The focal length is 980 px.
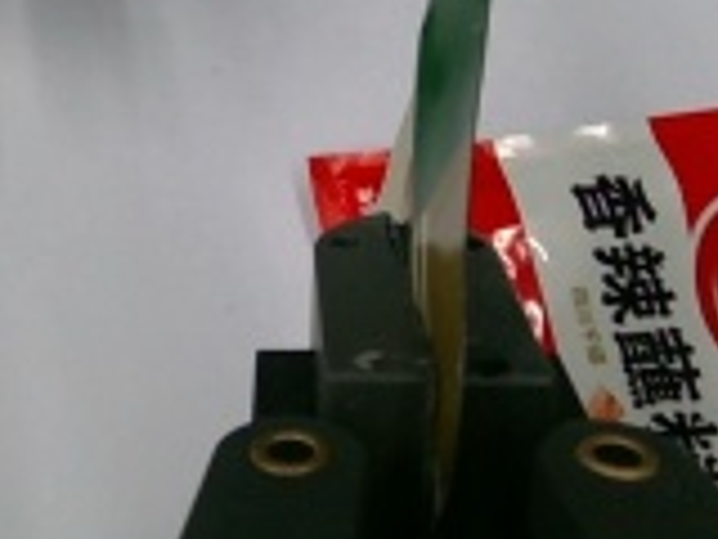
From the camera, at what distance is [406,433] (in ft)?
0.269

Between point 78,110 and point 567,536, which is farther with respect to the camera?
point 78,110

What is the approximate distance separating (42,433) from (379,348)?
257mm

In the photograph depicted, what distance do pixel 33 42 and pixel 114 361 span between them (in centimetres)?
13.7

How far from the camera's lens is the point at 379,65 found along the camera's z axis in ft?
1.218

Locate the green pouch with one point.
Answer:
(450,20)

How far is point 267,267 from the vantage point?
339mm

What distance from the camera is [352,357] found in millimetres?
85

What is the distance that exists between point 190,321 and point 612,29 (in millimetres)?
197

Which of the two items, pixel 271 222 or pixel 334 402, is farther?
pixel 271 222

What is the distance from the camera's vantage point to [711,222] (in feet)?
1.129

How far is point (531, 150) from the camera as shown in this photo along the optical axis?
13.92 inches

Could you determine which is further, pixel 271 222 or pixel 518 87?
pixel 518 87

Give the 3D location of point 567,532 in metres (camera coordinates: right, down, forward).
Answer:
(0.014, 0.017, 0.067)

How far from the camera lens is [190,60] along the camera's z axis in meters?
0.371

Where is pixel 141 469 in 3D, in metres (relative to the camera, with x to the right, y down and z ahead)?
(-0.070, 0.064, 0.312)

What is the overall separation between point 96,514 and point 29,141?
141 millimetres

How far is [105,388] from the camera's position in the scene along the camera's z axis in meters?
0.321
